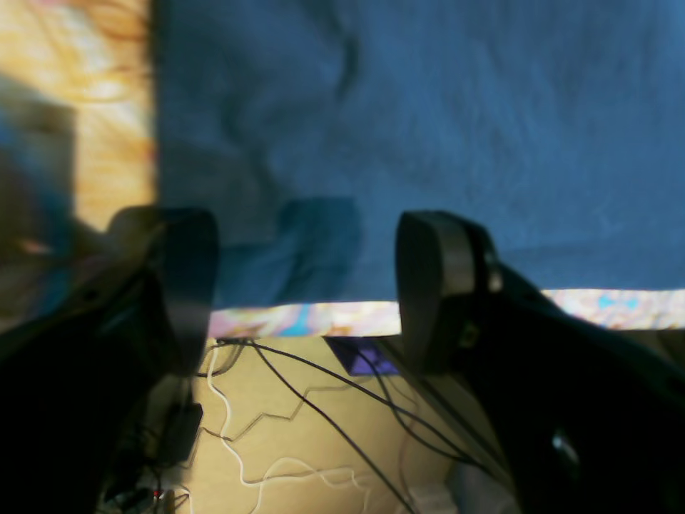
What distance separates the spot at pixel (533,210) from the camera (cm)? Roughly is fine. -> About 20 centimeters from the camera.
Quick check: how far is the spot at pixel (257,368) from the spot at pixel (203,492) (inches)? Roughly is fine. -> It's about 19 inches.
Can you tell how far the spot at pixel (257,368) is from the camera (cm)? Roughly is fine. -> Estimated at 111 centimeters.
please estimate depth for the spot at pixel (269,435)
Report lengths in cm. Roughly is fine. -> The depth is 122 centimeters.
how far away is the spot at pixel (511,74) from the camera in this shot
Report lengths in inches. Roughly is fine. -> It's 6 inches away.
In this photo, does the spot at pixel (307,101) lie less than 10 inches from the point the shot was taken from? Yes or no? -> yes
